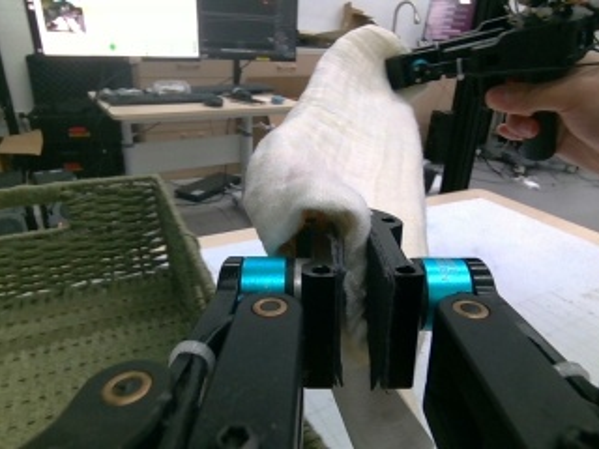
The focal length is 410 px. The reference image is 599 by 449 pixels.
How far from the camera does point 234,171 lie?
8.351 feet

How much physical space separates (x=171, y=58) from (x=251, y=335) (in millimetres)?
1872

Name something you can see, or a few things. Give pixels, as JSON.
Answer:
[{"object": "cloth", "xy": [349, 176]}]

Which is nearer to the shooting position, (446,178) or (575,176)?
(446,178)

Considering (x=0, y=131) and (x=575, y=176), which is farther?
(x=575, y=176)

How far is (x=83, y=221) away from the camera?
16.06 inches

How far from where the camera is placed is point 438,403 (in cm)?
7.2

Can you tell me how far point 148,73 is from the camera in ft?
6.963

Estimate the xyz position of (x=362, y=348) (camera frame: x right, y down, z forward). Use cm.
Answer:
(1.5, 3.0, 9.8)

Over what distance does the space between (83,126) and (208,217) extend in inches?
40.86

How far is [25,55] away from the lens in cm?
251.9

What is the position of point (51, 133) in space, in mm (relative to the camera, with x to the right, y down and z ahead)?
(-1510, -554, 2483)

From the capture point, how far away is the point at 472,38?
294 millimetres

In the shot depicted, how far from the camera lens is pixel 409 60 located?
0.287 metres

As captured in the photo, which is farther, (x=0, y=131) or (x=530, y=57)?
(x=0, y=131)

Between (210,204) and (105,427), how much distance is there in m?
2.398

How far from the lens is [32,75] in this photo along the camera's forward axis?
8.389ft

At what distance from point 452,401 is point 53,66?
122.58 inches
